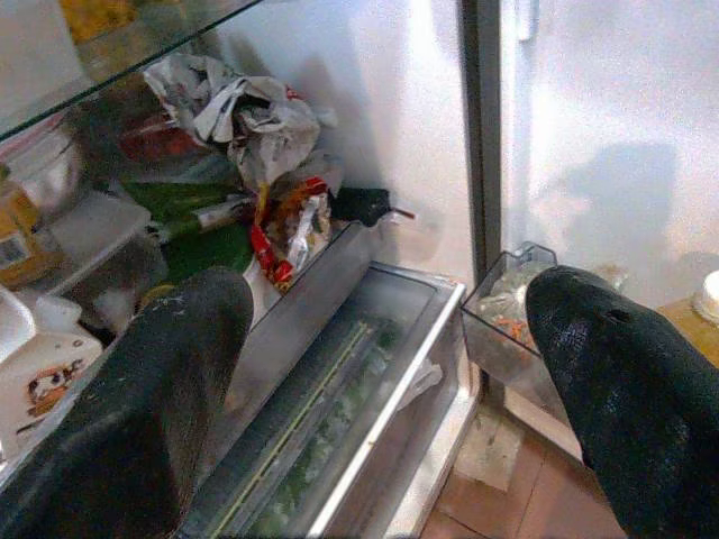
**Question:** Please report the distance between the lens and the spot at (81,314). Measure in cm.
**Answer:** 36.4 cm

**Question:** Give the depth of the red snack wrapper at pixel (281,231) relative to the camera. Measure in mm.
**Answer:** 495 mm

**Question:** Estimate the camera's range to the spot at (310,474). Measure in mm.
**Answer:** 493 mm

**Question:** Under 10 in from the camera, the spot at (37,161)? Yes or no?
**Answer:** No

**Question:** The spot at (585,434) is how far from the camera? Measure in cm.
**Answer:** 7.9 cm

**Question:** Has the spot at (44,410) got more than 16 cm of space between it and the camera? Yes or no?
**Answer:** Yes

